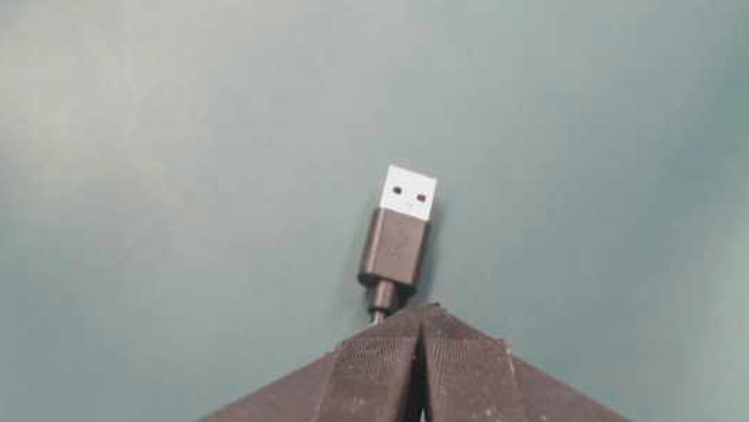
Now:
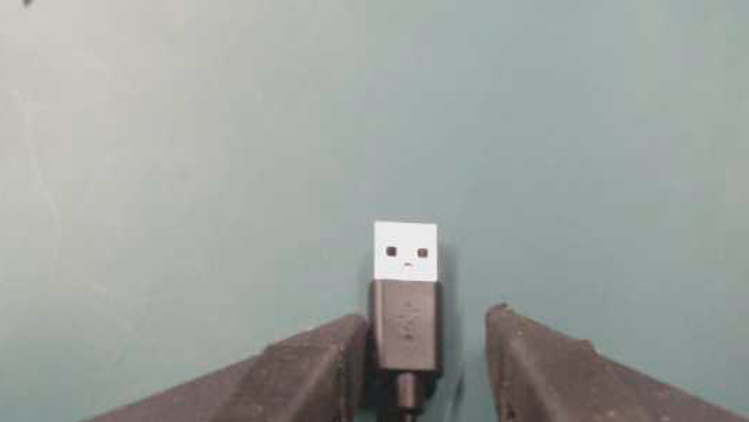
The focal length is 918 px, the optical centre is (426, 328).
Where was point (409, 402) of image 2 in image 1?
[385, 304]
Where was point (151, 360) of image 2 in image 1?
[196, 231]
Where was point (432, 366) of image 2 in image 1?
[409, 281]
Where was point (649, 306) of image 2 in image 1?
[571, 292]
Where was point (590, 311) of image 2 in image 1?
[528, 284]
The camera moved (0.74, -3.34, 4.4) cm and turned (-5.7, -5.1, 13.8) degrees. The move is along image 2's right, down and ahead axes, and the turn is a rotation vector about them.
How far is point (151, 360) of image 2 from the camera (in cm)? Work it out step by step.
Match in image 1: (196, 231)
Lens distortion: small
With the camera's turn undone = (196, 231) rotated by (5.7, 5.1, -13.8) degrees = (251, 189)
Shift in y = 189 − 360 = -171 px
Pixels from centre = 189 − 328 = -139 px
Depth = (focal length × move down − pixels from centre × move ahead) / shift = (918 × (-3.34) − (-139) × 4.4) / (-171) = (-3066.12 − (-611.6)) / (-171) = -2454.52 / (-171) = 14.4 cm
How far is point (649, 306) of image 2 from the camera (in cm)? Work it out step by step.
Match in image 1: (571, 292)
Lens distortion: small
With the camera's turn undone = (571, 292) rotated by (5.7, 5.1, -13.8) degrees = (633, 155)
Shift in y = 155 − 306 = -151 px
Pixels from centre = 155 − 328 = -173 px
Depth = (focal length × move down − pixels from centre × move ahead) / shift = (918 × (-3.34) − (-173) × 4.4) / (-151) = (-3066.12 − (-761.2)) / (-151) = -2304.92 / (-151) = 15.3 cm
